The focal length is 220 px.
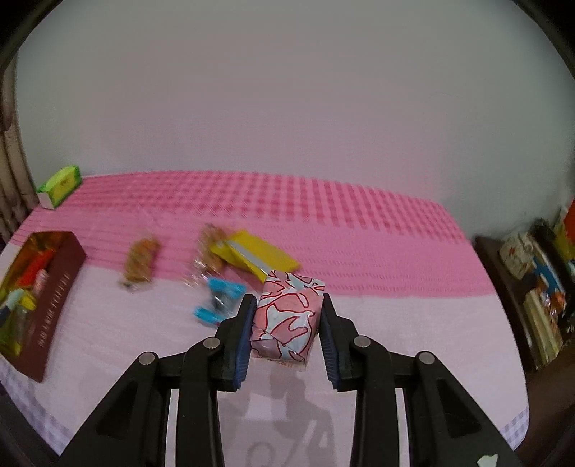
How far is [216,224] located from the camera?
33.4 centimetres

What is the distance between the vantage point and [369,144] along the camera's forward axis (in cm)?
39.6

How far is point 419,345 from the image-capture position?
0.22 m

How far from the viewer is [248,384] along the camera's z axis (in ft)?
0.59

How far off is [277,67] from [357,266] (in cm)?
36.4

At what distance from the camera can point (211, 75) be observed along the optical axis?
12.23 inches

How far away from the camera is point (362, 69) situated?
29.1 centimetres

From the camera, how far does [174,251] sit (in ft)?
0.94

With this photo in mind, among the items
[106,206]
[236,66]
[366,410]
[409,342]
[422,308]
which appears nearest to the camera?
[366,410]

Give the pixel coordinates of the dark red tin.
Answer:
(53,305)

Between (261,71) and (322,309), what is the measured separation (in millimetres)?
405

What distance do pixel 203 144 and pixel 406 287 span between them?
1.511ft

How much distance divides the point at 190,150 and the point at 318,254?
354 mm

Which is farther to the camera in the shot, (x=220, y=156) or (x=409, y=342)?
(x=220, y=156)

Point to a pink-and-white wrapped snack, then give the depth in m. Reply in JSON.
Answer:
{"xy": [286, 314], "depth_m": 0.101}

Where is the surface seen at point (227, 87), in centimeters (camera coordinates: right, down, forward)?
(-11.0, -29.3, 33.1)

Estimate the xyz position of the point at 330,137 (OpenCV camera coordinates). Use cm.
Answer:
(8.7, -21.0, 39.6)

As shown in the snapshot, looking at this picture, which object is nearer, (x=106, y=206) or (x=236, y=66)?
(x=236, y=66)

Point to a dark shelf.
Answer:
[530, 284]

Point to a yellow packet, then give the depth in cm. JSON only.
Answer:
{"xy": [256, 255], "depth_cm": 26.4}

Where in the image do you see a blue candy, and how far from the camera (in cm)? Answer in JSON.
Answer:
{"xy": [217, 299], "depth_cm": 22.5}

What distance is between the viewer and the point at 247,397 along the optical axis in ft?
0.56
